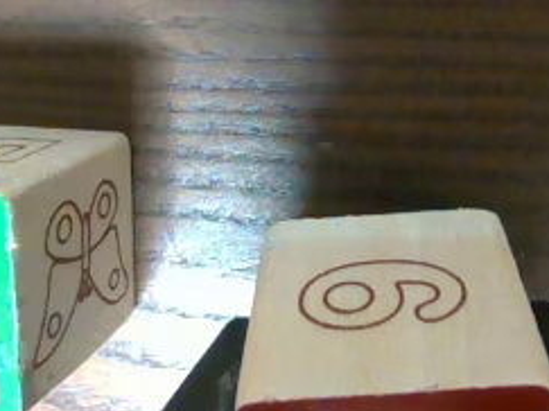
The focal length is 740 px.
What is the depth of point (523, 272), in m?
0.105
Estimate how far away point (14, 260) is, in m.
0.081
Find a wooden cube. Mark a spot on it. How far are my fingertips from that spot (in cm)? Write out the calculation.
Where the fingertips would meet: at (375, 381), depth ≈ 9.5 cm
Wooden cube: at (396, 407), depth ≈ 6.7 cm
Forward = object depth − fingertip depth = 6.7 − 9.5 = -2.8 cm
Right of the fingertips ≈ 0.2 cm
Down from the fingertips ≈ -0.8 cm
Total distance = √(forward² + right² + down²) = √((-2.8)² + 0.2² + (-0.8)²) = 2.9 cm
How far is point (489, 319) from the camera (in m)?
0.075
